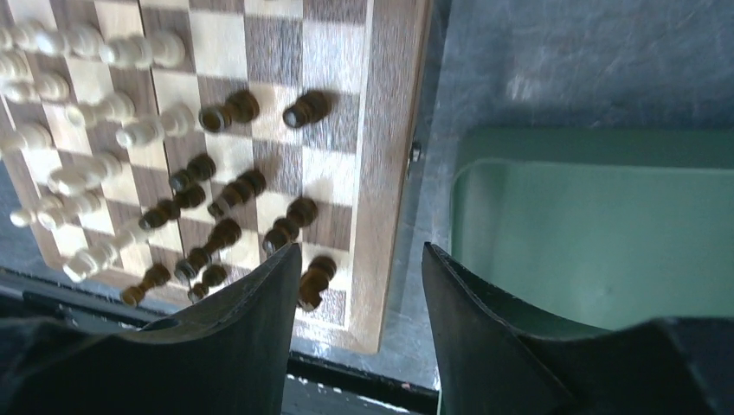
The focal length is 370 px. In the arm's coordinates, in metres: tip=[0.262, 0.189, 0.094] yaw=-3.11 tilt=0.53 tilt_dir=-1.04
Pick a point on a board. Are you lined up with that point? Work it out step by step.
Board: at (281, 47)
Where the gripper would land: (390, 197)
Offset right in the picture ≈ -0.054 m
Offset up in the picture ≈ 0.074 m
Picture right, in the arm's axes = (cos(yaw), sin(yaw)) = (cos(-3.11), sin(-3.11)) = (-1.000, -0.032)
Picture up, in the arm's axes = (-sin(yaw), cos(yaw)) = (0.032, -1.000)
Move = offset right · picture right + offset up · picture up = -0.054 · (-1.000, -0.032) + 0.074 · (0.032, -1.000) = (0.056, -0.072) m
Target = tip + move = (0.262, 0.189) + (0.056, -0.072) = (0.318, 0.117) m
Distance to move = √(0.056² + (-0.072)²) = 0.091 m
Lined up (within 0.02 m)? 0.091 ≥ 0.02, so no
